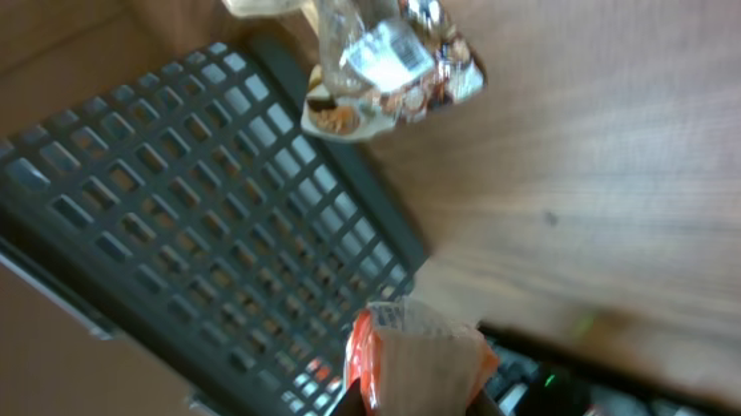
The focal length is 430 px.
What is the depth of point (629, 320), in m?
0.348
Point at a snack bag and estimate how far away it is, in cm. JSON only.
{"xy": [421, 359], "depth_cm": 7.8}
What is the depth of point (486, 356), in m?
0.081
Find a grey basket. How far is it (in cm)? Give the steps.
Location: (212, 227)
Endpoints: (124, 330), (303, 87)
Size in the image = √((303 - 124)² + (330 - 87)²) = 302 px
Physical size ≈ 26.5 cm
Depth = focal length × physical size / size in the image = 430 × 26.5 / 302 = 37.7 cm
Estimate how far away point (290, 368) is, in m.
0.422
